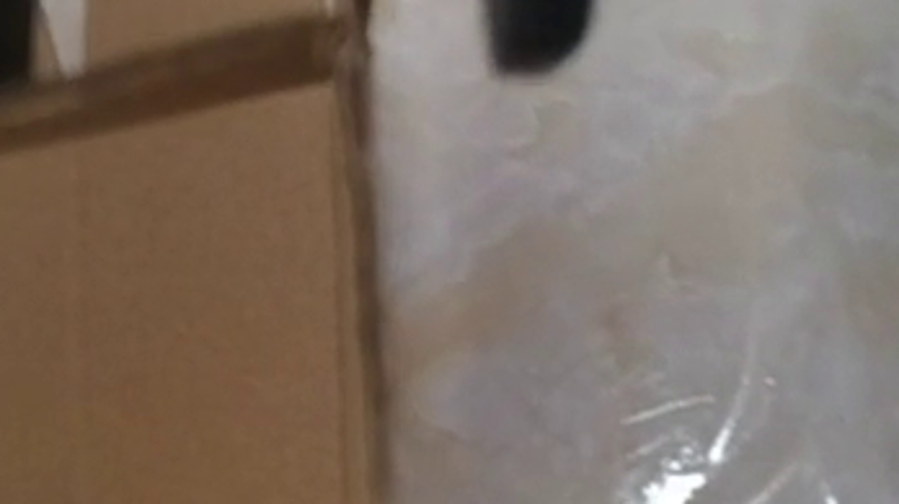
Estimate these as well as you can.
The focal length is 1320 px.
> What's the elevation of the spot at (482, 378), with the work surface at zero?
Its height is 0.0 cm.
